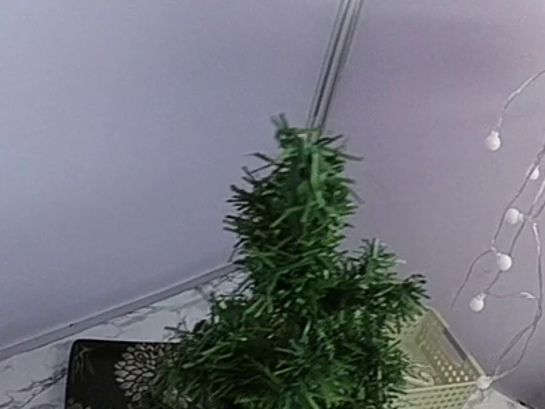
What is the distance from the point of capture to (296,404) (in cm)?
19.4

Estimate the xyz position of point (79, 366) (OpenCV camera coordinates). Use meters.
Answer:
(-0.276, 0.226, 0.583)

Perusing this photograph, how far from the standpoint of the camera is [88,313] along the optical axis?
28.45 inches

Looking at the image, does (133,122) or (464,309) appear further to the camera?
(464,309)

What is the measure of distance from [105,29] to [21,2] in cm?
12.5

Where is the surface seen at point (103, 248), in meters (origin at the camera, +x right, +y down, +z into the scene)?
(-0.271, 0.070, 0.699)

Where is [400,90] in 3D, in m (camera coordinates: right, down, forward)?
(0.250, -0.227, 0.858)

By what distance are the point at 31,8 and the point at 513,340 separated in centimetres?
96.1

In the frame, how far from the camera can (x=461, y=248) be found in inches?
32.68

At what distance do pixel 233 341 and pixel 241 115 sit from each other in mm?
650

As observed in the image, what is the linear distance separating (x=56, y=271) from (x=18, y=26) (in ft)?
1.182

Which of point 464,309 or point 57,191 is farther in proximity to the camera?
point 464,309

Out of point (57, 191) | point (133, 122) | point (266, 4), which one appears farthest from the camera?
point (266, 4)

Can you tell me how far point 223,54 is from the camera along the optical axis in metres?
0.716

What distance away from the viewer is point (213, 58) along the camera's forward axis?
0.705m

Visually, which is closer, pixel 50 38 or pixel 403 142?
pixel 50 38

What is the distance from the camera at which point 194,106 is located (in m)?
0.723

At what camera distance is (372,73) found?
0.890 metres

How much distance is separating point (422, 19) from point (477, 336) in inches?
25.23

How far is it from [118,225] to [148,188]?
3.00 inches

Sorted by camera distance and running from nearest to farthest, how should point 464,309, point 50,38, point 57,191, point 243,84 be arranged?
point 50,38
point 57,191
point 243,84
point 464,309

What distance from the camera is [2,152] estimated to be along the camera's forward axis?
19.85 inches

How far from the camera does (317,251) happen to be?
197 mm
